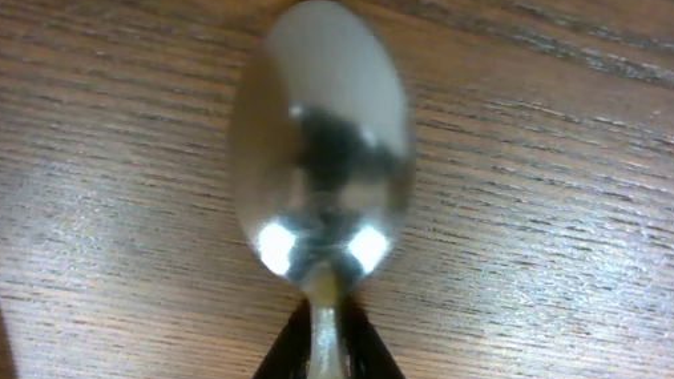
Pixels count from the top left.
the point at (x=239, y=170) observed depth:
8 cm
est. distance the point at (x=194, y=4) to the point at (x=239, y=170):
3 cm
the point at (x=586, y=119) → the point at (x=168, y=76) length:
7 cm
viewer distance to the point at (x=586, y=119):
7 cm
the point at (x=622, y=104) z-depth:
7 cm
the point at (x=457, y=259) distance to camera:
9 cm
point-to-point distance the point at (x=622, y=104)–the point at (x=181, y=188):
8 cm
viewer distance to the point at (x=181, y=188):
8 cm
